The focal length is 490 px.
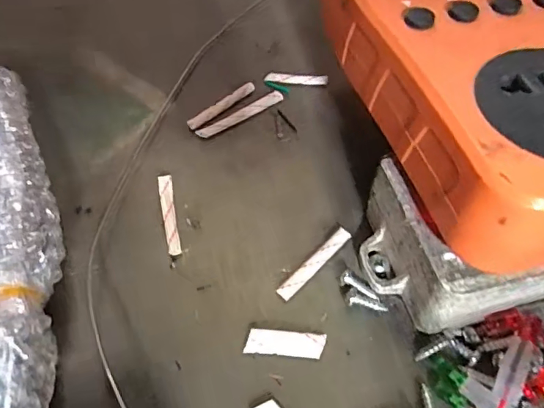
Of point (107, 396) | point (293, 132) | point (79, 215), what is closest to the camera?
point (107, 396)

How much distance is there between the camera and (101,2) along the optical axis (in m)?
0.256

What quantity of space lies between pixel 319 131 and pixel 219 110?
0.044 m

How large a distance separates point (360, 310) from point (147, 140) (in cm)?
10.8

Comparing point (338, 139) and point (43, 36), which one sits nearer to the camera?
point (338, 139)

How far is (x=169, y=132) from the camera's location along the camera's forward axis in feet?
0.666

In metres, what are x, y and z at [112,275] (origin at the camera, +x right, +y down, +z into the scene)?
(-0.055, 0.025, 0.167)

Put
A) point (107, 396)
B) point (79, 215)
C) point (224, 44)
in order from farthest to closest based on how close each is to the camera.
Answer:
point (224, 44) → point (79, 215) → point (107, 396)

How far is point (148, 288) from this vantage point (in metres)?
0.165

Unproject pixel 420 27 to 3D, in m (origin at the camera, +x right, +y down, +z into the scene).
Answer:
(0.042, -0.050, 0.138)

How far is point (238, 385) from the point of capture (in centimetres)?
14.6

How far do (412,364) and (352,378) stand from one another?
0.019m

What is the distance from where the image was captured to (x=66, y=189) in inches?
7.34

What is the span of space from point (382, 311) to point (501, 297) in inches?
1.45

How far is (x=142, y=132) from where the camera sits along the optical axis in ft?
0.663

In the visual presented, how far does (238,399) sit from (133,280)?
5.3 centimetres

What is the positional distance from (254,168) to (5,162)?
0.088m

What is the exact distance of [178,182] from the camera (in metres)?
0.187

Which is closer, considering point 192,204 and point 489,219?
point 489,219

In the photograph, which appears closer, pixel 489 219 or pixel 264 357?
pixel 489 219

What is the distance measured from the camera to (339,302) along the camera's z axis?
162 millimetres

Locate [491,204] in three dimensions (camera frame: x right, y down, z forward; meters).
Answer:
(0.049, 0.000, 0.108)

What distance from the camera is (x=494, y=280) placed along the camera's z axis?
0.132m
